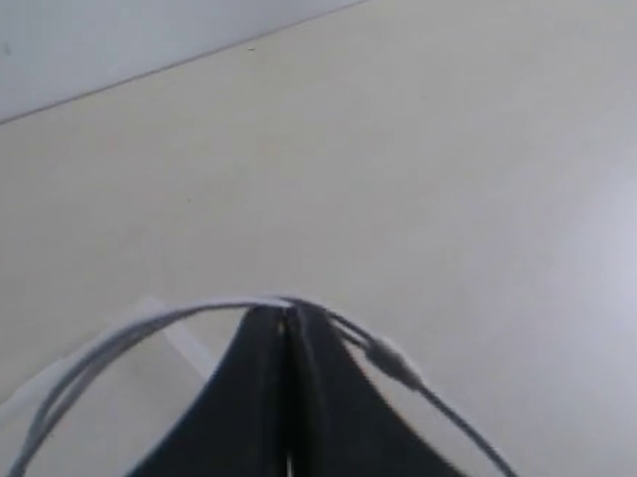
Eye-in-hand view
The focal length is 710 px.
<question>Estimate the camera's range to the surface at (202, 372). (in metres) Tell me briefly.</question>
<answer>The depth of the surface at (202, 372) is 0.294 metres.</answer>
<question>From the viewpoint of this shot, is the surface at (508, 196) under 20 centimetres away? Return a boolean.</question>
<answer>false</answer>
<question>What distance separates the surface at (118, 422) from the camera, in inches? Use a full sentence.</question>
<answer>The surface at (118, 422) lies at roughly 10.7 inches from the camera.</answer>
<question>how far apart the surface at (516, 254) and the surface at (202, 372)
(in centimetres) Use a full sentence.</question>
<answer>The actual distance between the surface at (516, 254) and the surface at (202, 372) is close to 18.1 centimetres.</answer>
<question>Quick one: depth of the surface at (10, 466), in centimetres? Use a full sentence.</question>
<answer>Seen from the camera, the surface at (10, 466) lies at a depth of 25.3 centimetres.</answer>
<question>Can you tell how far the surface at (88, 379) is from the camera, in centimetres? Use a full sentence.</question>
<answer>From where the picture was taken, the surface at (88, 379) is about 27.5 centimetres away.</answer>
